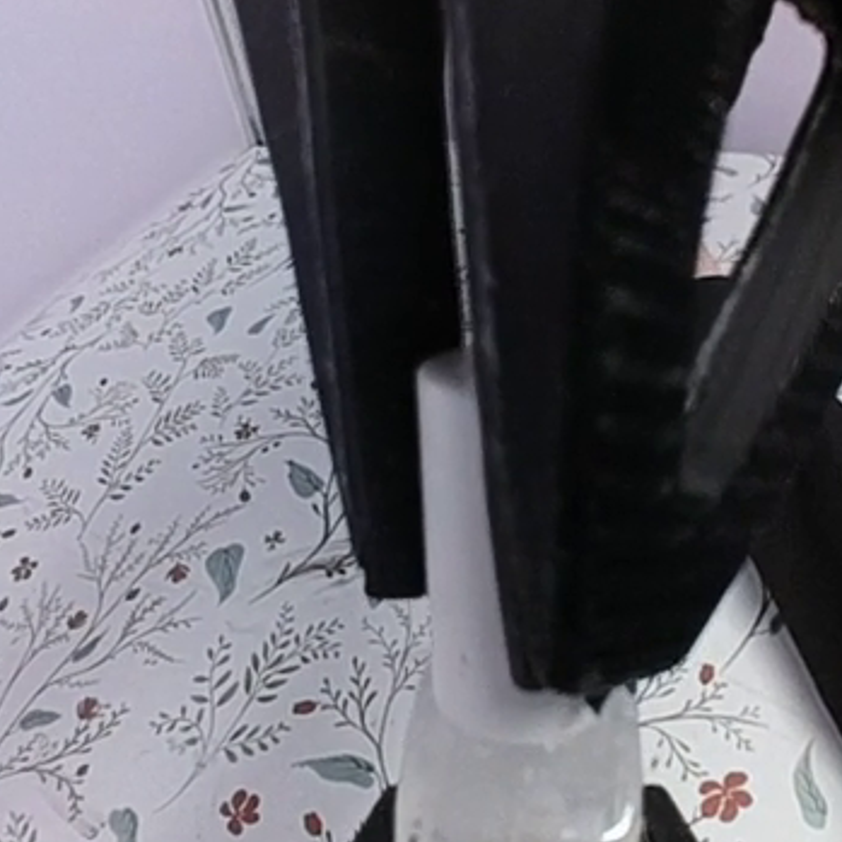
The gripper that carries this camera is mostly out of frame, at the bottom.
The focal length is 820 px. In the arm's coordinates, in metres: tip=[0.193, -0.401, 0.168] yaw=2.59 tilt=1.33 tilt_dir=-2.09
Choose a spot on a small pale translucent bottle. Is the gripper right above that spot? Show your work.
Small pale translucent bottle: at (519, 782)
Spot straight below the gripper: (523, 819)
Error right in the image: about 0.005 m
Error up in the image: about -0.012 m (as if seen from straight overhead; perspective puts the point's pixel above the landing spot)
Image right, in the arm's axes = (cos(yaw), sin(yaw)) = (cos(2.59), sin(2.59)) = (-0.852, 0.524)
Image up, in the arm's axes = (-sin(yaw), cos(yaw)) = (-0.524, -0.852)
Move = error right * image right + error up * image up = 0.005 * (-0.852, 0.524) + (-0.012) * (-0.524, -0.852) = (0.002, 0.013) m
New position = tip + move = (0.193, -0.401) + (0.002, 0.013) = (0.195, -0.388) m
Length of the move = sqrt(0.002^2 + 0.013^2) = 0.013 m
Lined up (within 0.02 m)? 0.013 < 0.02, so yes
